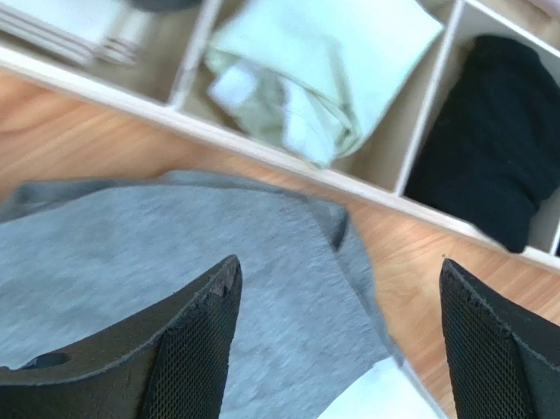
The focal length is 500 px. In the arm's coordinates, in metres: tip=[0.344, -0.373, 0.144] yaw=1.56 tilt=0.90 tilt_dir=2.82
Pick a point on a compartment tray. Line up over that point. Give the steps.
Compartment tray: pixel (378, 190)
Where the gripper would land: (255, 234)
Offset right in the image ≈ 0.050 m
Offset up in the image ≈ 0.025 m
Image right, in the arm's axes = (cos(yaw), sin(yaw)) = (cos(1.56), sin(1.56)) = (0.011, 1.000)
Image up, in the arm's axes = (-sin(yaw), cos(yaw)) = (-1.000, 0.011)
Move = offset right * image right + offset up * image up = 0.050 * (0.011, 1.000) + 0.025 * (-1.000, 0.011) = (-0.024, 0.050) m
Target = tip + move = (0.344, -0.373) + (-0.024, 0.050) = (0.320, -0.323) m
Length of the move = sqrt((-0.024)^2 + 0.050^2) = 0.055 m
Lined up before moving (within 0.02 m)? 0.055 >= 0.02, so no
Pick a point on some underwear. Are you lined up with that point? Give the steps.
Underwear: pixel (179, 260)
Where the gripper would land: (255, 234)
Offset right in the image ≈ -0.040 m
Offset up in the image ≈ -0.012 m
Image right, in the arm's axes = (cos(yaw), sin(yaw)) = (cos(1.56), sin(1.56)) = (0.011, 1.000)
Image up, in the arm's axes = (-sin(yaw), cos(yaw)) = (-1.000, 0.011)
Move = offset right * image right + offset up * image up = -0.040 * (0.011, 1.000) + (-0.012) * (-1.000, 0.011) = (0.012, -0.040) m
Target = tip + move = (0.344, -0.373) + (0.012, -0.040) = (0.356, -0.413) m
Length of the move = sqrt(0.012^2 + (-0.040)^2) = 0.042 m
Lined up (within 0.02 m)? 0.042 >= 0.02, so no
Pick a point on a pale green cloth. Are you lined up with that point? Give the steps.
Pale green cloth: pixel (328, 31)
Where the gripper would land: (255, 234)
Offset right in the image ≈ 0.020 m
Offset up in the image ≈ 0.094 m
Image right, in the arm's axes = (cos(yaw), sin(yaw)) = (cos(1.56), sin(1.56)) = (0.011, 1.000)
Image up, in the arm's axes = (-sin(yaw), cos(yaw)) = (-1.000, 0.011)
Move = offset right * image right + offset up * image up = 0.020 * (0.011, 1.000) + 0.094 * (-1.000, 0.011) = (-0.094, 0.021) m
Target = tip + move = (0.344, -0.373) + (-0.094, 0.021) = (0.250, -0.352) m
Length of the move = sqrt((-0.094)^2 + 0.021^2) = 0.096 m
Lined up (within 0.02 m)? 0.096 >= 0.02, so no
